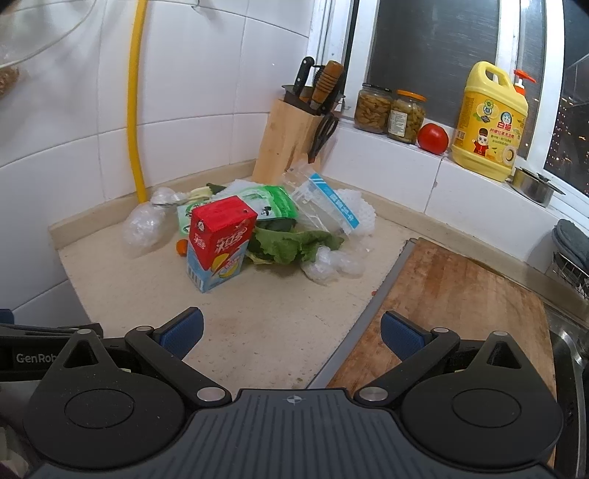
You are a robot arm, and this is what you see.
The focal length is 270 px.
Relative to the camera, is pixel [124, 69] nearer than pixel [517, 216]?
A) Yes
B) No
A) Yes
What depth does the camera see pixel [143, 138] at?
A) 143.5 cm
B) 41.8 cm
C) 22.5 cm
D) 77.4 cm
B) 41.8 cm
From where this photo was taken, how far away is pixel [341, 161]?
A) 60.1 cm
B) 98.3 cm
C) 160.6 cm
A) 60.1 cm
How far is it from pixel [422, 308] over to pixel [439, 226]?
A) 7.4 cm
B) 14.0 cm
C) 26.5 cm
C) 26.5 cm
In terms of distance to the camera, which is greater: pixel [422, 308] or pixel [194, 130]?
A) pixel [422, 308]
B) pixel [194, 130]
B) pixel [194, 130]
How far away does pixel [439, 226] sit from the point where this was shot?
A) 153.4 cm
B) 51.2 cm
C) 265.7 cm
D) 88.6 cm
B) 51.2 cm
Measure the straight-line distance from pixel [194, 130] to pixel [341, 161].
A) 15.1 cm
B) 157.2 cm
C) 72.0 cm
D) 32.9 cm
D) 32.9 cm
